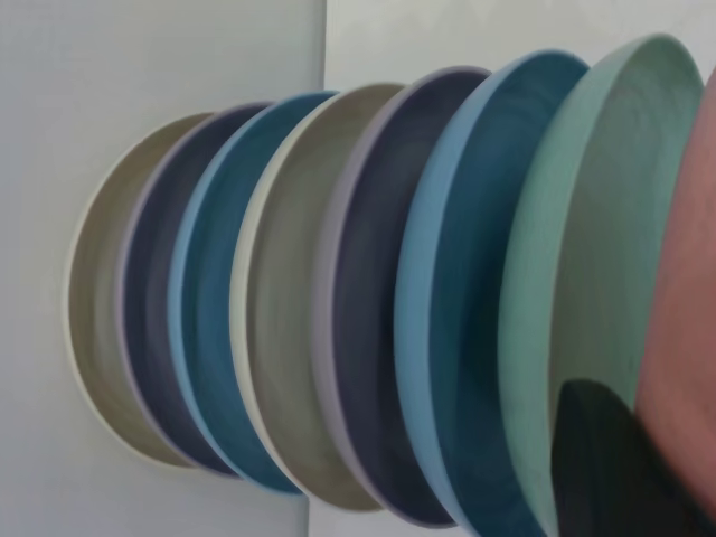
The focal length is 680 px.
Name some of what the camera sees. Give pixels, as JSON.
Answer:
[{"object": "pink plate", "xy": [688, 337]}, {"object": "teal-green plate", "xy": [594, 280]}]

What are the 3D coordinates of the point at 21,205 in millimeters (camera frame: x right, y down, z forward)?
(-140, -29, 282)

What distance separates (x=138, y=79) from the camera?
12.55 inches

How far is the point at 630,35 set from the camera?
36.9 centimetres

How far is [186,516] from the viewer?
361 millimetres

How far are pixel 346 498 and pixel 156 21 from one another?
0.770 feet

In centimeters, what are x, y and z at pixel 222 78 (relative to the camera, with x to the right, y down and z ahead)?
(-7.5, -10.3, 35.8)

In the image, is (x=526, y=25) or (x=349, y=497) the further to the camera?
(x=526, y=25)

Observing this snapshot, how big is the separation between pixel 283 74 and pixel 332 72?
3.05 inches

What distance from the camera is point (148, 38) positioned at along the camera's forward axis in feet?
1.064

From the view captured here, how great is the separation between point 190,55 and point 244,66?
1.48 inches

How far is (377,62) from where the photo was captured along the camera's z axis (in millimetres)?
454

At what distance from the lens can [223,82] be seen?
0.359 meters

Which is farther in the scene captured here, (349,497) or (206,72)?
(206,72)

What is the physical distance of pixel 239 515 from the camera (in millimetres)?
395

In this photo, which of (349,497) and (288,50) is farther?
(288,50)

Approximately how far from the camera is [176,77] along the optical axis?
0.334 metres

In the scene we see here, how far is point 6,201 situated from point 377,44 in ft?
0.865
